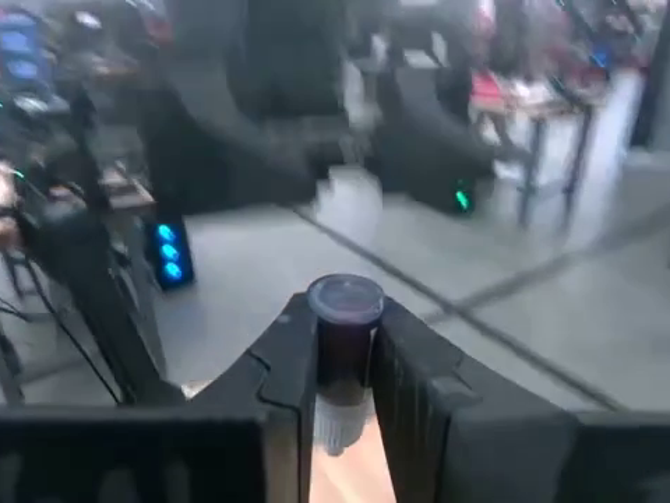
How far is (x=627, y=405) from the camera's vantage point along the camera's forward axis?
1859 millimetres

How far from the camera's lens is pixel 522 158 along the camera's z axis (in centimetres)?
315.4

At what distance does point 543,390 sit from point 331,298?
2093mm

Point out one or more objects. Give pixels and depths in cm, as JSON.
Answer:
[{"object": "small bottle", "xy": [338, 366], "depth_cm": 9.8}]

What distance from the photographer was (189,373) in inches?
79.49

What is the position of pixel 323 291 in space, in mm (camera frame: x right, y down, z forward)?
(-3, 9, 100)

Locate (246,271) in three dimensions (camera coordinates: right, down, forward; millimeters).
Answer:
(-570, 128, 2835)

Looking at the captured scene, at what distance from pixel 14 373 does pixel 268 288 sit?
1342 millimetres

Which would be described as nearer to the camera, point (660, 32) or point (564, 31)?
point (564, 31)

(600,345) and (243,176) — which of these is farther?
(600,345)

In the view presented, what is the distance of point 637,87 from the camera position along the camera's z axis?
4.183 meters

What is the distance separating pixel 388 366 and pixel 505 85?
379.3cm

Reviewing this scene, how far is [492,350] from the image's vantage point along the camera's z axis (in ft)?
7.079

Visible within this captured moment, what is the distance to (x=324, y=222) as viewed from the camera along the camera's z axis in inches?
135.32

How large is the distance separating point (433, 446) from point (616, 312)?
2.730m

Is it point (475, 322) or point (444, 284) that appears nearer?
point (475, 322)

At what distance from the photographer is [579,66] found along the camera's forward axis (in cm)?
338.9

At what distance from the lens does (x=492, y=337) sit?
223.6cm
